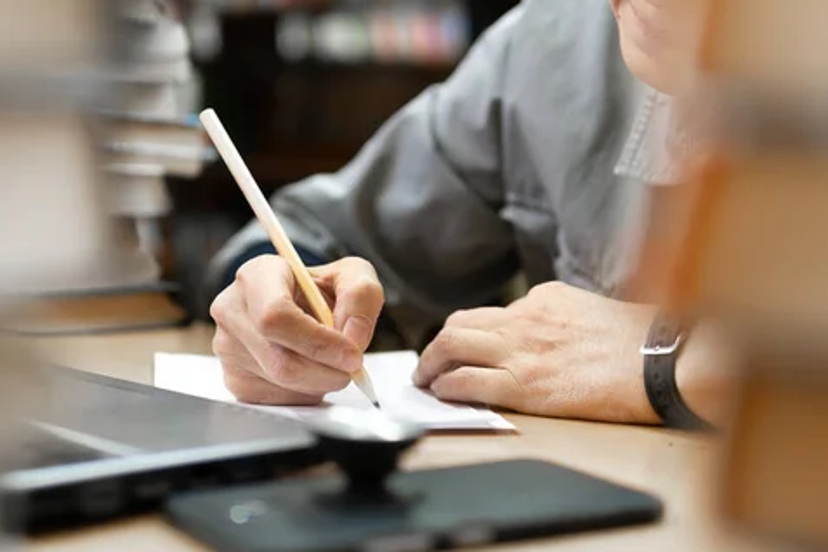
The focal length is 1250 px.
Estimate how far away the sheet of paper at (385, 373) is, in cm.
88.5
